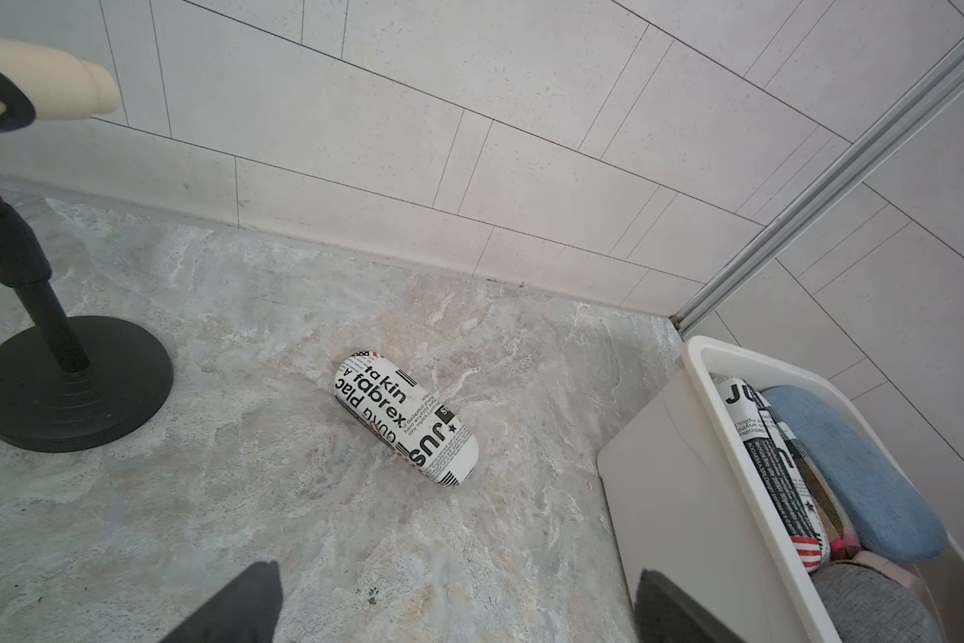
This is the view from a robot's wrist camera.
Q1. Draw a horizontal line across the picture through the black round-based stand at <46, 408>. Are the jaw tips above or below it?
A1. Below.

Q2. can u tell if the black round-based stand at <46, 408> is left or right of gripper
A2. Left.

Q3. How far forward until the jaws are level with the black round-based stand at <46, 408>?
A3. 168 mm.

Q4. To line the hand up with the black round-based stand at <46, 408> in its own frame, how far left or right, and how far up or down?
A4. Left 298 mm / down 68 mm.

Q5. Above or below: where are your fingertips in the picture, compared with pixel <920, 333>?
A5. Below.

